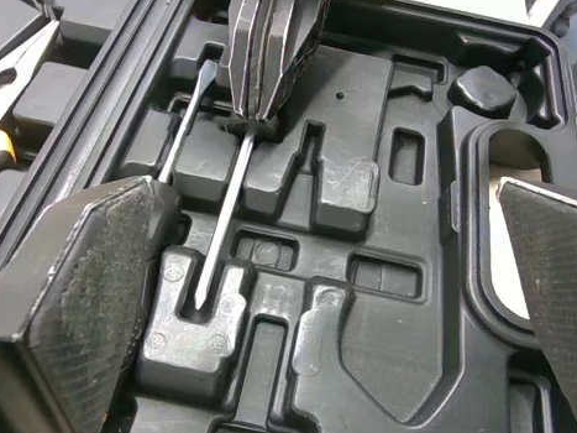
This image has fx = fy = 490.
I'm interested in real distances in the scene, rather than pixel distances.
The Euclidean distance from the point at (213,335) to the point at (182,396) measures 2 cm.
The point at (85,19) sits 22 cm from the camera.
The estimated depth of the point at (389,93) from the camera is 23 cm.
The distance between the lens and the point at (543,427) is 15 cm.
